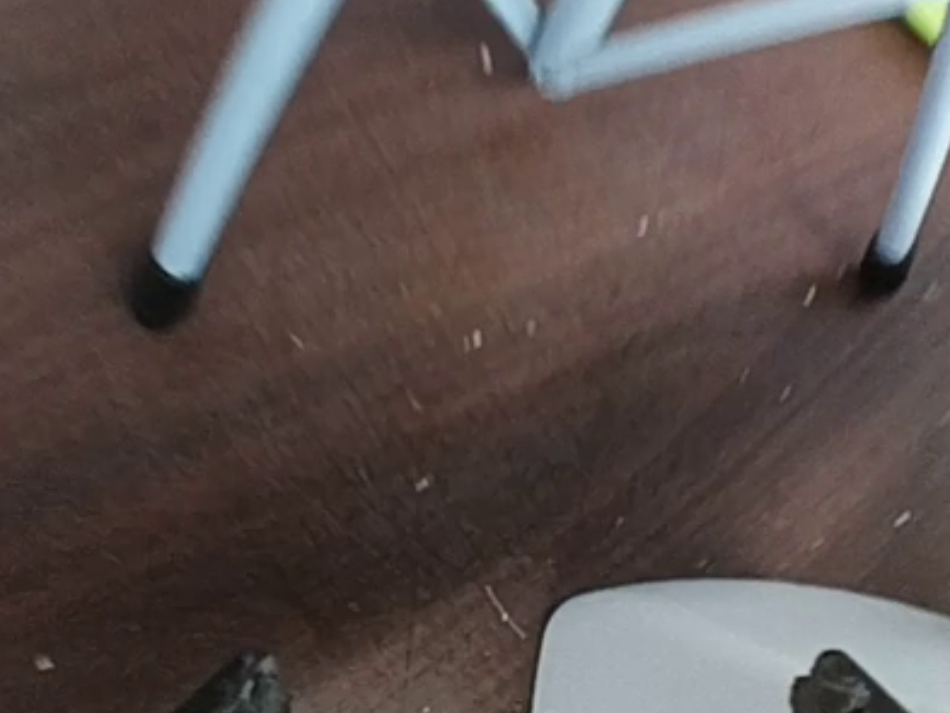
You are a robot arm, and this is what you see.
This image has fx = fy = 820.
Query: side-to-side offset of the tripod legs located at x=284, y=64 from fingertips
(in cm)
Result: Left: 5.5 cm
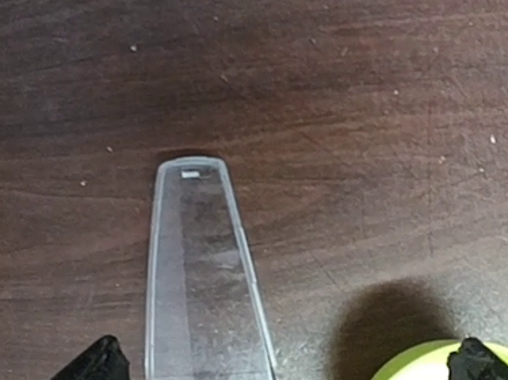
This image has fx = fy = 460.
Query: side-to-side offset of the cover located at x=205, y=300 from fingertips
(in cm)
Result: Left: 4.7 cm
